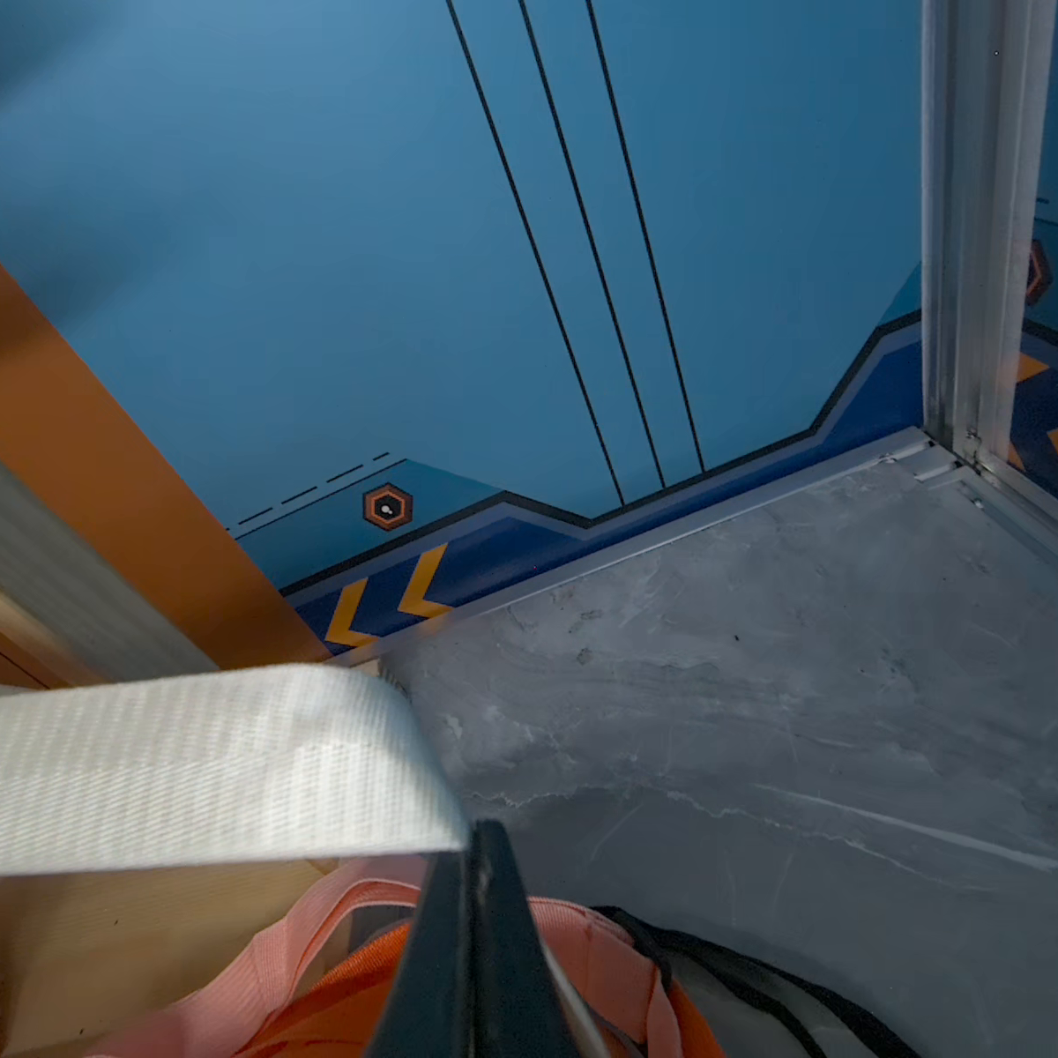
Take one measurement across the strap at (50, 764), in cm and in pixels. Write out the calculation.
Real size ≈ 3.7 cm
Endpoints: (46, 691), (56, 872)
Size in pixels = √((56 − 46)² + (872 − 691)²) = 181 px
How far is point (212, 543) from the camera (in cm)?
52.0
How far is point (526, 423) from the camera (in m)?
0.480
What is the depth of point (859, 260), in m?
0.426
